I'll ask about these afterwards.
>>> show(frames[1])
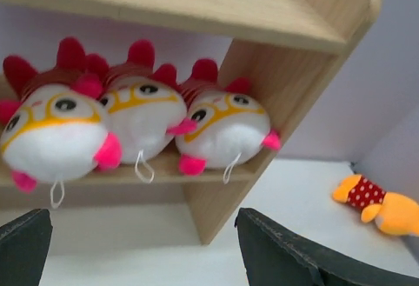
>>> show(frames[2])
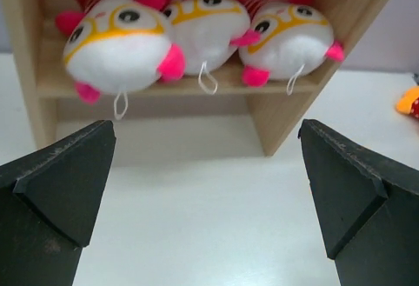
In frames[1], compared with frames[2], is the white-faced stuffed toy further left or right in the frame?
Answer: left
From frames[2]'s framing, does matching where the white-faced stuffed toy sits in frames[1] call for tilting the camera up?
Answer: yes
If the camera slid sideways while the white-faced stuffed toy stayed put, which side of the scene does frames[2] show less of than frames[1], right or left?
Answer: right
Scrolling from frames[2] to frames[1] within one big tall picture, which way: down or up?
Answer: up
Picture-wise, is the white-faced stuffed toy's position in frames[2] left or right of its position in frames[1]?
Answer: right
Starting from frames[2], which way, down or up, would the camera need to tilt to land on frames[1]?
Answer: up
